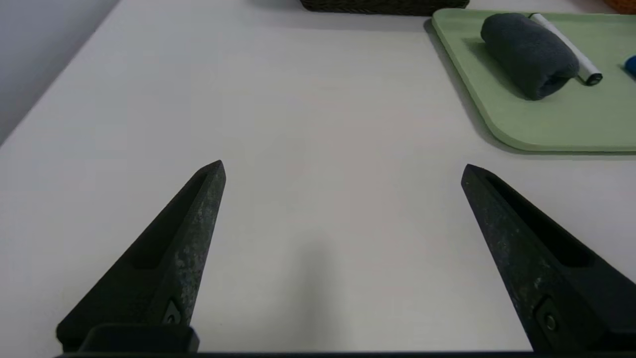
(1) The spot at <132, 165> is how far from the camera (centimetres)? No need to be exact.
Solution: about 25 centimetres
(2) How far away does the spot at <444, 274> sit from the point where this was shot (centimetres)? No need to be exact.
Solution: about 21 centimetres
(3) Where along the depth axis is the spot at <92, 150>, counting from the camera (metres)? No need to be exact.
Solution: about 0.26 metres
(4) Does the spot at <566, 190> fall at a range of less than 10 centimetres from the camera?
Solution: no
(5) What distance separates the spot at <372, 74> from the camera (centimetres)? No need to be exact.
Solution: about 35 centimetres
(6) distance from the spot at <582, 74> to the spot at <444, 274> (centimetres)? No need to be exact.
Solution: about 32 centimetres
